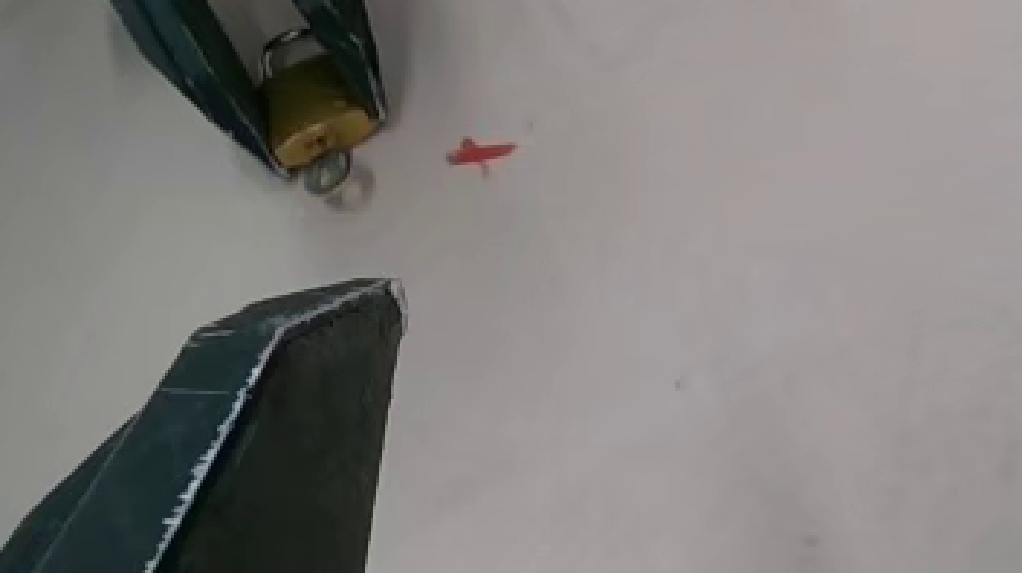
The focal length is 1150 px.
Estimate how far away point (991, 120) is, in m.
0.242
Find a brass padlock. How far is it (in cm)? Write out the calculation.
Position in the image: (317, 120)
Opposite edges: (271, 135), (344, 78)
Size in pixels = √((344 - 271)² + (135 - 78)²) = 93 px
Real size ≈ 2.1 cm
Distance = focal length · real size / size in pixels = 1150 · 2.1 / 93 = 26.0 cm
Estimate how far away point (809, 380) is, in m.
0.222
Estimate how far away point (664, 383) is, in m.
0.228
